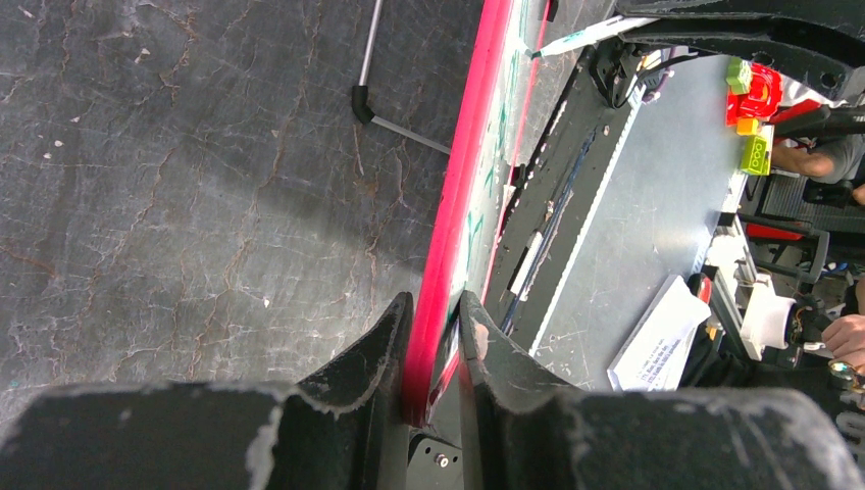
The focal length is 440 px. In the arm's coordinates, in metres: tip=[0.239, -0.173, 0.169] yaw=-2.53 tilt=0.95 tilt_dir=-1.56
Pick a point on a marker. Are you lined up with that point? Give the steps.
Marker: at (617, 25)
Spot straight below the gripper: (271, 245)
Error right in the image ≈ 0.165 m
Error up in the image ≈ 0.130 m
Image right, in the arm's axes = (cos(yaw), sin(yaw)) = (cos(-2.53), sin(-2.53)) = (-0.819, -0.574)
Image up, in the arm's axes = (-sin(yaw), cos(yaw)) = (0.574, -0.819)
Move = error right × image right + error up × image up = 0.165 × (-0.819, -0.574) + 0.130 × (0.574, -0.819) = (-0.061, -0.201) m
Goal = tip + move = (0.239, -0.173) + (-0.061, -0.201) = (0.178, -0.374) m
Distance to move = √((-0.061)² + (-0.201)²) = 0.210 m
Lined up (within 0.02 m)? 0.210 ≥ 0.02, so no
